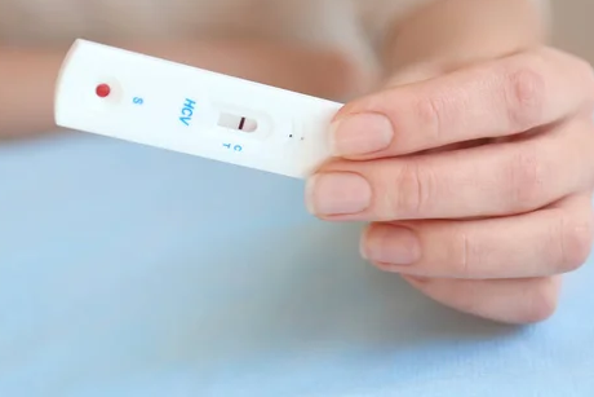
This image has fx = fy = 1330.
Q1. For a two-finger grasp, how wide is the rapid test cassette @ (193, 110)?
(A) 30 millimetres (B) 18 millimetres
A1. (B) 18 millimetres

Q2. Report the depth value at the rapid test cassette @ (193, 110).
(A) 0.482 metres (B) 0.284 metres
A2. (B) 0.284 metres

